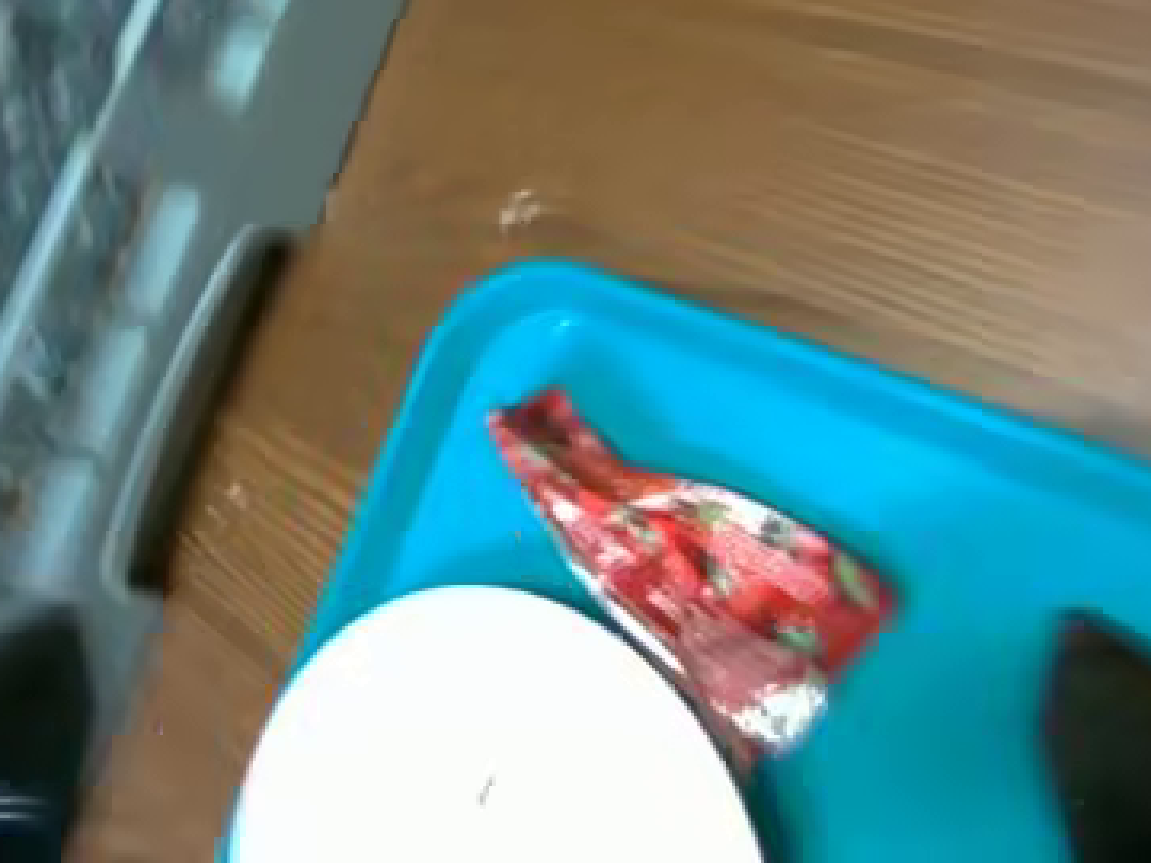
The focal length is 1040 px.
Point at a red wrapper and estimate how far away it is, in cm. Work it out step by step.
Position in the image: (746, 602)
Opposite edges: (490, 433), (833, 680)
Size in pixels = √((833 - 490)² + (680 - 433)²) = 423 px
Physical size ≈ 12.5 cm
Depth = focal length · physical size / size in pixels = 1040 · 12.5 / 423 = 30.7 cm
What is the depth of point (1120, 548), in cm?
26.9
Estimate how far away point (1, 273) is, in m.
0.479
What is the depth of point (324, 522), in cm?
39.4
